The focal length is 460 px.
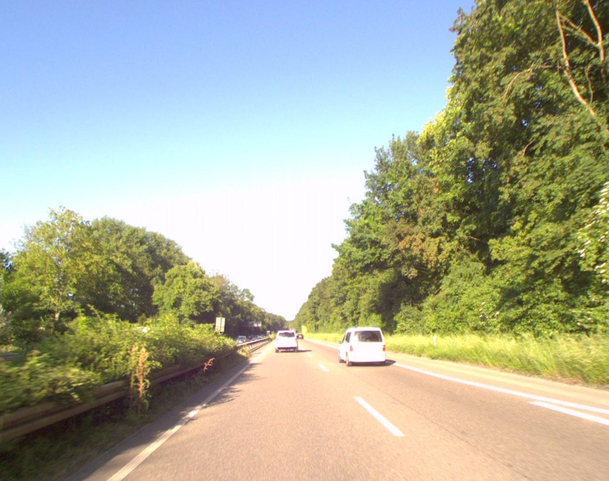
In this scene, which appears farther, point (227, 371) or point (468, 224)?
point (468, 224)

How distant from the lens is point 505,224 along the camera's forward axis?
3132cm

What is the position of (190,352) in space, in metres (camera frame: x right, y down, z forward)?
(-3.20, 3.07, 12.42)

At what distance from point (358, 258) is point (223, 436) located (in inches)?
1258

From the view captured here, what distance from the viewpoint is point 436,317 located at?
3517 cm

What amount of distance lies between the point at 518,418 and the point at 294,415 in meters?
3.84

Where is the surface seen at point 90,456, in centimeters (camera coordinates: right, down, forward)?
(-268, 265, 528)

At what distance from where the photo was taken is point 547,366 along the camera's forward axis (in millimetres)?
14798

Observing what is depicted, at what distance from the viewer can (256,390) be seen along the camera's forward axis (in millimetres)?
11671

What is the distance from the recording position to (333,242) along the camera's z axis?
39.0m

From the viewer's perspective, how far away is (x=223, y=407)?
886 centimetres

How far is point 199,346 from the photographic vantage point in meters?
12.5

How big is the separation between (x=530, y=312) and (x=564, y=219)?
4.17m

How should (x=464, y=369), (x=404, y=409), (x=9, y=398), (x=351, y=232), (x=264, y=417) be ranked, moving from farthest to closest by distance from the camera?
(x=351, y=232), (x=464, y=369), (x=404, y=409), (x=264, y=417), (x=9, y=398)

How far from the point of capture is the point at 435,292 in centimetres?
3849

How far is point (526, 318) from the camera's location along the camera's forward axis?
869 inches

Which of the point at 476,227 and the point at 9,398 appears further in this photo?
the point at 476,227

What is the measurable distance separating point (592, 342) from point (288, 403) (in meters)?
10.8

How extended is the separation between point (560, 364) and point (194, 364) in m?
11.4

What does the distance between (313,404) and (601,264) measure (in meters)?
11.7

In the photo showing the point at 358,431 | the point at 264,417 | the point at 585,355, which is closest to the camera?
the point at 358,431

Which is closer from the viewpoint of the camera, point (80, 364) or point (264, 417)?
point (80, 364)

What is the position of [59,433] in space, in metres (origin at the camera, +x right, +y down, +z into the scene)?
(-3.35, 2.58, 5.78)
